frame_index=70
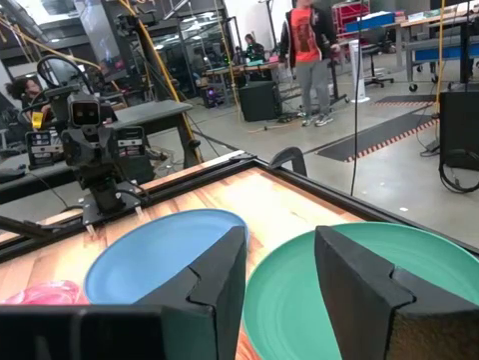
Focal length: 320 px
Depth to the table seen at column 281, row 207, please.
It's about 0.60 meters away.
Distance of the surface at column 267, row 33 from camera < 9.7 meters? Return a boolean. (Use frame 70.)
true
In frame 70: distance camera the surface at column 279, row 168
The surface at column 279, row 168 sits about 0.75 meters away.
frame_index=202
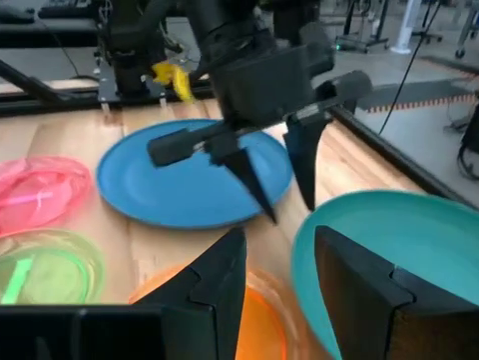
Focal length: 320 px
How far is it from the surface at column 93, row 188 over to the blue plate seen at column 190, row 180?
Somewhere around 0.12 meters.
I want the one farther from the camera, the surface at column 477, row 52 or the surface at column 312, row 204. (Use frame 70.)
The surface at column 477, row 52 sits farther back.
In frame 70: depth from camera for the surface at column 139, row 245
The depth is 0.57 meters.
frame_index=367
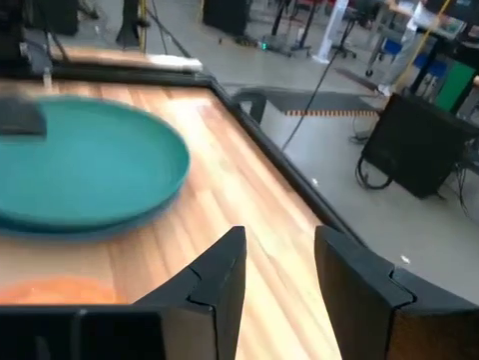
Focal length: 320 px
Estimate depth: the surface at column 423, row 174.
Its depth is about 2.12 meters.
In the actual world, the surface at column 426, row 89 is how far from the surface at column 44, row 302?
Around 3.61 meters.
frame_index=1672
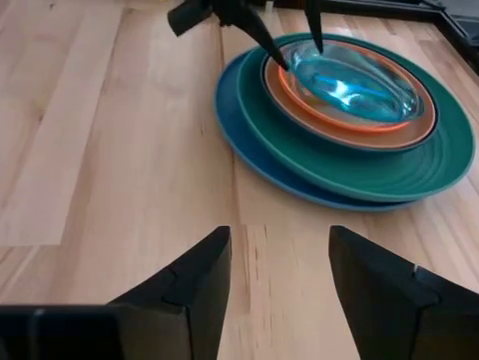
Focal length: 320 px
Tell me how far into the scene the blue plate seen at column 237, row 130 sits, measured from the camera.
About 0.31 meters.
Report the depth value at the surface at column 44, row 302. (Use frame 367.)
That's 0.27 meters.
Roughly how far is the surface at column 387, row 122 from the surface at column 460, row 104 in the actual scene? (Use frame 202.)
roughly 0.93 meters
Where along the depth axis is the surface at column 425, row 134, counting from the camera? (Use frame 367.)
Somewhere near 2.04 meters.
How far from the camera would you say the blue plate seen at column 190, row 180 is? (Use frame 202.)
I'd say 0.43 meters.
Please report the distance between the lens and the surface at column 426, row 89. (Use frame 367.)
I'd estimate 3.09 meters.
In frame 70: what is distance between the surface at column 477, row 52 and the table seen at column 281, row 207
~3.56 meters
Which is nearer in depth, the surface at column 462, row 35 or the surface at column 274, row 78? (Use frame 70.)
The surface at column 462, row 35.
